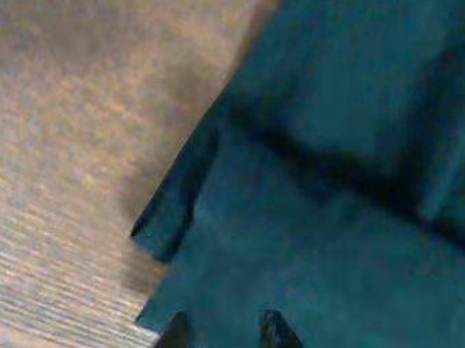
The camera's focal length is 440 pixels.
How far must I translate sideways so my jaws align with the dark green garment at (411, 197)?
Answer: Close to 6.8 centimetres right.
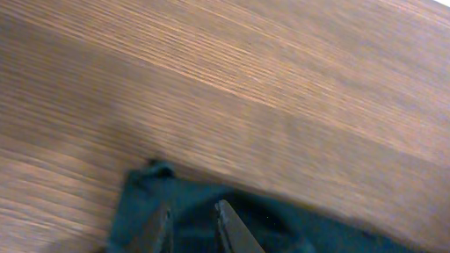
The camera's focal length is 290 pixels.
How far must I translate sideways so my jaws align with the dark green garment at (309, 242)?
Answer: Close to 7.0 centimetres right.
